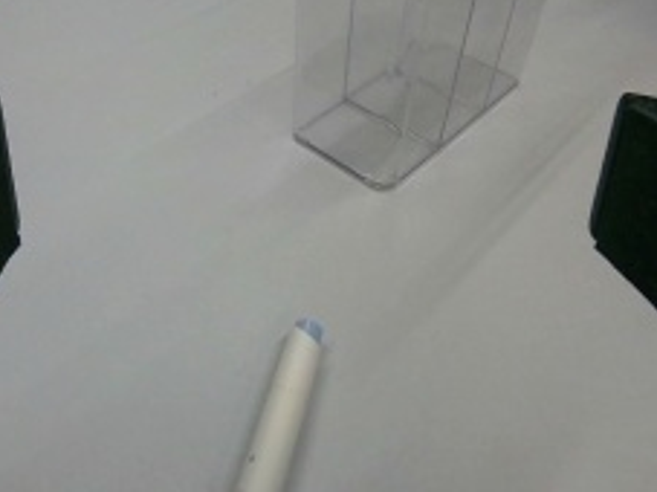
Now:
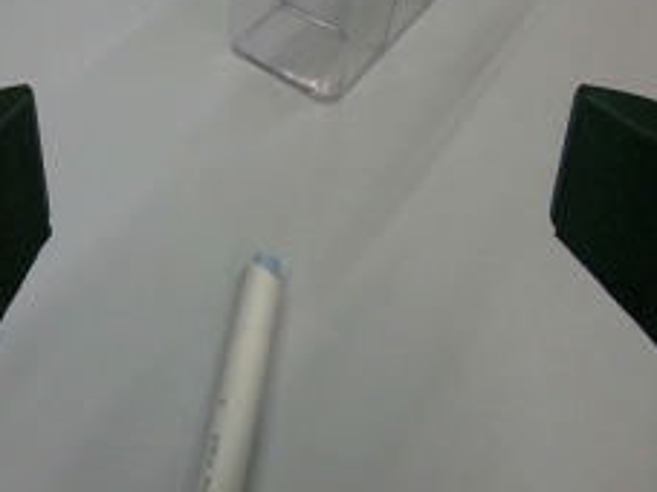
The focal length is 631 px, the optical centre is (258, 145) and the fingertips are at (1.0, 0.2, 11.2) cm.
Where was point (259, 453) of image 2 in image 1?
out of view
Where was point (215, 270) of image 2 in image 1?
[255, 337]
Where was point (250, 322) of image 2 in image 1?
[287, 383]
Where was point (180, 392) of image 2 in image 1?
[209, 448]
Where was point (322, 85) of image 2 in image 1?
[377, 174]
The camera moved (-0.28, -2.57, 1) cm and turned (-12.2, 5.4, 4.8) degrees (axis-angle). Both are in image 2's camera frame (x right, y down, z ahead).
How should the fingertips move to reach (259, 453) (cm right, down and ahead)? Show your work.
Same point in image 1: out of view, so can't triangulate
Depth ≈ 19.2 cm
Right of the camera = (x - centre x) · depth / focal length = (259 - 258) · 19.2 / 631 = 0.0 cm
Down from the camera = (y - centre y) · depth / focal length = (453 - 145) · 19.2 / 631 = 9.4 cm
From the fingertips = (right, down, depth) - fingertips = (0.0, 9.4, 19.2) - (1.0, 0.2, 11.2) = (-1.0, 9.2, 8.0) cm
Would the fingertips close on that exact spot? no
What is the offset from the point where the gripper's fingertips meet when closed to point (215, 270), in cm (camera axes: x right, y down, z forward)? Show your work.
Same point in image 1: (255, 337)
Lens distortion: small
Without the rotation = (255, 337) rotated by (12.2, -5.4, -4.8) degrees = (207, 200)
Shift in y = 200 - 270 = -70 px
Pixels from centre = 200 - 145 = 55 px
Depth = (focal length · move down - pixels from centre · move ahead) / shift = (631 · (-2.57) - 55 · 1) / (-70) = (-1621.67 - 55) / (-70) = -1676.67 / (-70) = 24.0 cm
Right of the camera = (x - centre x) · depth / focal length = (215 - 258) · 24.0 / 631 = -1.6 cm
Down from the camera = (y - centre y) · depth / focal length = (270 - 145) · 24.0 / 631 = 4.8 cm
From the fingertips = (right, down, depth) - fingertips = (-1.6, 4.8, 24.0) - (1.0, 0.2, 11.2) = (-2.6, 4.6, 12.8) cm
Would the fingertips close on that exact spot? no
